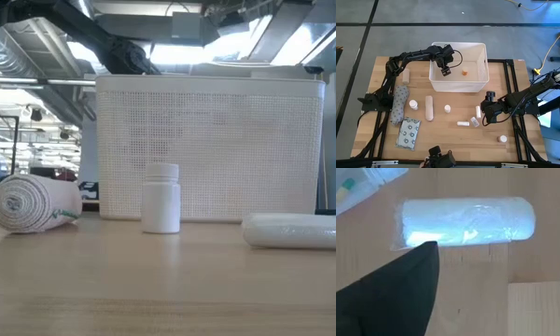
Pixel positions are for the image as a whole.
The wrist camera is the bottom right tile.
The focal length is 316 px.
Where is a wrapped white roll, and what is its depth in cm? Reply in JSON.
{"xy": [466, 220], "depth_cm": 18.3}
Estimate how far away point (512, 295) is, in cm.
20.5
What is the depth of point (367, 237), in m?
0.189
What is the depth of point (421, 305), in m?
0.099
